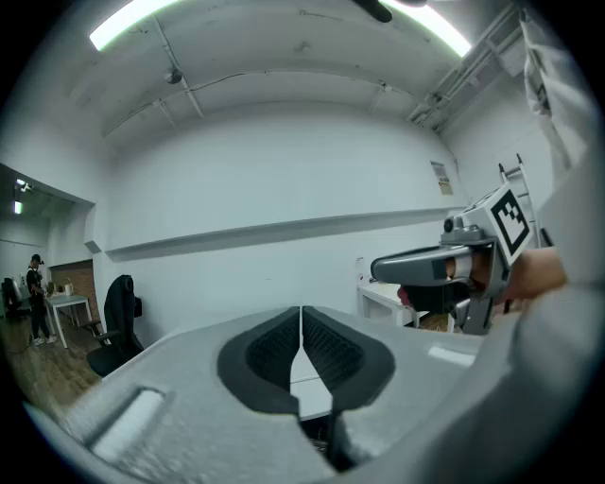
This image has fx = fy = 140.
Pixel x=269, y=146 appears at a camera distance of 132.5 centimetres.
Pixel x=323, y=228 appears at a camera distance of 143.8 centimetres.
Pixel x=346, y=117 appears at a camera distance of 146.5 centimetres.
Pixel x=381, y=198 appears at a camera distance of 137.0 centimetres.
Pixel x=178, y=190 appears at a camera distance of 119.9 centimetres.
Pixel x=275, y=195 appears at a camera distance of 127.5 centimetres.
